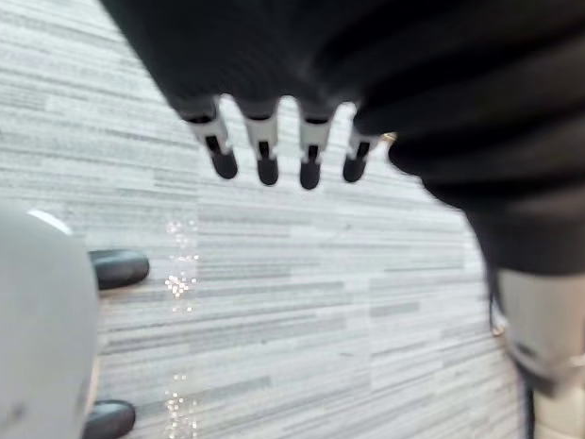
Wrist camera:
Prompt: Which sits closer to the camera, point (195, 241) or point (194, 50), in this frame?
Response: point (194, 50)

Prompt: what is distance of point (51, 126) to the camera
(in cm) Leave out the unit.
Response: 49.3

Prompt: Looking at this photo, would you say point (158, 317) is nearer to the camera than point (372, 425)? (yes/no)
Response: Yes

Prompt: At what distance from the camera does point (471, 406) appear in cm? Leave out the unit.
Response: 95.4

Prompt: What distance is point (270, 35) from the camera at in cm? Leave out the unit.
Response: 7.7

